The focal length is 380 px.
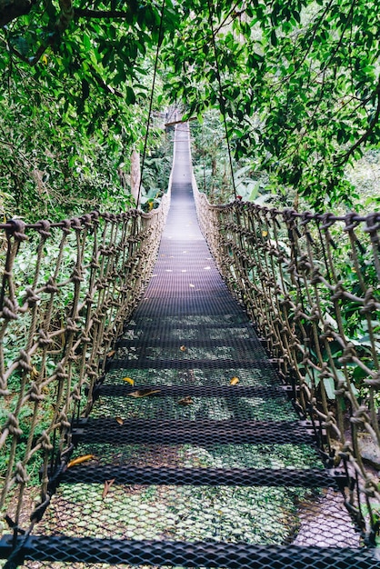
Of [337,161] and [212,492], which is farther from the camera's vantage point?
[337,161]

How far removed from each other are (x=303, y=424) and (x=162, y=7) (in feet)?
5.33

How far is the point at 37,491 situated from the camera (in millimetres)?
2344

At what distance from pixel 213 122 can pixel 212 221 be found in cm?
854

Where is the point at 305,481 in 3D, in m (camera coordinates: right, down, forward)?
(0.31, 0.54, 1.04)

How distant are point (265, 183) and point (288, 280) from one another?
7373mm

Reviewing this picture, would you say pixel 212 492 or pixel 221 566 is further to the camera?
pixel 212 492

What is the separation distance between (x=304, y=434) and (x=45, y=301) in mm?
2046

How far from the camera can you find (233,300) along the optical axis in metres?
2.95

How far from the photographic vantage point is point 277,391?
5.00ft

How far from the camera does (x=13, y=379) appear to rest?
9.77 ft

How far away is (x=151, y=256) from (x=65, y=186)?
1.14m

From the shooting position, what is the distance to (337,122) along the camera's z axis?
2818mm

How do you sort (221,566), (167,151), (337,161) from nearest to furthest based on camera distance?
(221,566) < (337,161) < (167,151)

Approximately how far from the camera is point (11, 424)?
0.83 meters

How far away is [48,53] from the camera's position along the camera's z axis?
2.21 meters

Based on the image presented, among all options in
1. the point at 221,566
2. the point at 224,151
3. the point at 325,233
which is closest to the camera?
the point at 221,566

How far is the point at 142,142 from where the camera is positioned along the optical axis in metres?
3.42

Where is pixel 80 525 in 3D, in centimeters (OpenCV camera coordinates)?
(-26, 58, 91)

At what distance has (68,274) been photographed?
2.58 meters

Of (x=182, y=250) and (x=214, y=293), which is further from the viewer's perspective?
(x=182, y=250)

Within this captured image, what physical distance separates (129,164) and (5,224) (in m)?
2.73

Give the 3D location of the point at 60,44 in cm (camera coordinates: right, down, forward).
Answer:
(-55, -103, 161)
